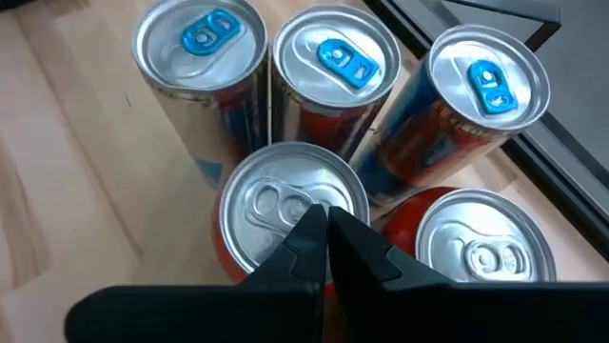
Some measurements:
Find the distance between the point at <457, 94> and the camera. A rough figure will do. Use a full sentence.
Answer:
Seen from the camera, the point at <457, 94> lies at a depth of 124 mm.
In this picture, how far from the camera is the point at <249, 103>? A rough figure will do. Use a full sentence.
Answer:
From the viewpoint of this photo, the point at <249, 103> is 132 mm away.
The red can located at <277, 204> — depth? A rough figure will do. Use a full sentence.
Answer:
The depth of the red can located at <277, 204> is 112 mm.
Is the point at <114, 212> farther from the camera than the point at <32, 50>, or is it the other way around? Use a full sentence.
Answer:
In this photo, of the point at <114, 212> and the point at <32, 50>, the more distant one is the point at <32, 50>.
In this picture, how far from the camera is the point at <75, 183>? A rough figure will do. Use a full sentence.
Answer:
The distance between the camera and the point at <75, 183> comes out to 273 mm.
